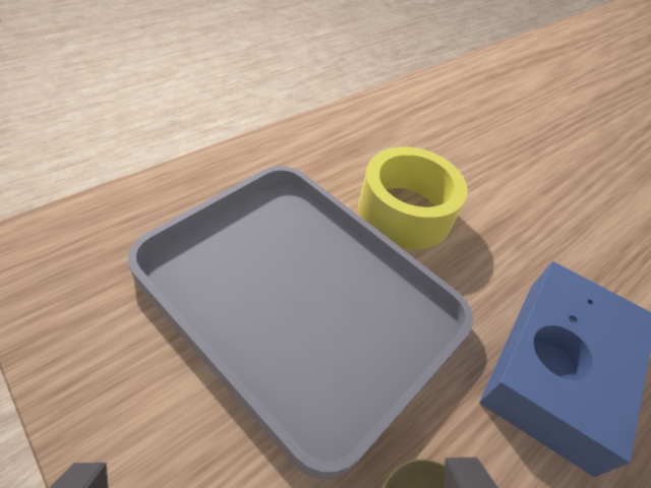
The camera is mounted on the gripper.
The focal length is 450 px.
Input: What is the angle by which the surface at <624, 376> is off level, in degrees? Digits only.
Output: 0
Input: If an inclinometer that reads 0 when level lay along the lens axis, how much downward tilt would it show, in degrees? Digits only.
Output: 50
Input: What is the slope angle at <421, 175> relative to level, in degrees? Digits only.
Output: 90
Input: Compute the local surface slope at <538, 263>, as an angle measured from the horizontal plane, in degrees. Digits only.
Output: 0
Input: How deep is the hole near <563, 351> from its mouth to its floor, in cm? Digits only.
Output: 2.5
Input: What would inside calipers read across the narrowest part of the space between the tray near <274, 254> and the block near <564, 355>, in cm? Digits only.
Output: 3.2
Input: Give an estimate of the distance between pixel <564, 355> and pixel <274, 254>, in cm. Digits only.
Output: 26.4
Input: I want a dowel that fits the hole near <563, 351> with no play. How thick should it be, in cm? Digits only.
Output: 4.6
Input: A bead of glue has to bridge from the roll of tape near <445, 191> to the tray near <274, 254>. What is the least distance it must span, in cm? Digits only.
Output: 0.9
